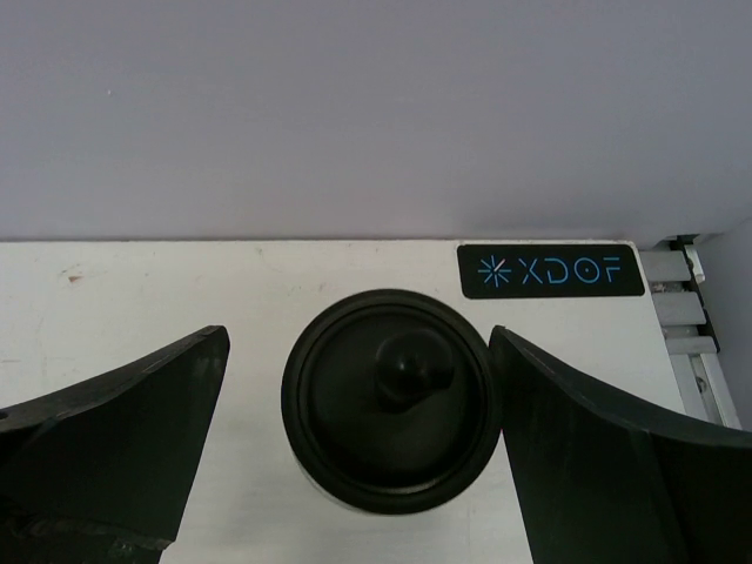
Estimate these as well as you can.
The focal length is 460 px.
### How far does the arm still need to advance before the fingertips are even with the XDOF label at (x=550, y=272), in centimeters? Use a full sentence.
The forward distance from the fingertips along the gripper's axis to the XDOF label at (x=550, y=272) is 9.6 centimeters.

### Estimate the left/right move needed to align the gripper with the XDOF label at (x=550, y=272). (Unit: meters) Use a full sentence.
The left/right displacement of the XDOF label at (x=550, y=272) relative to the tool tip is 0.107 meters to the right.

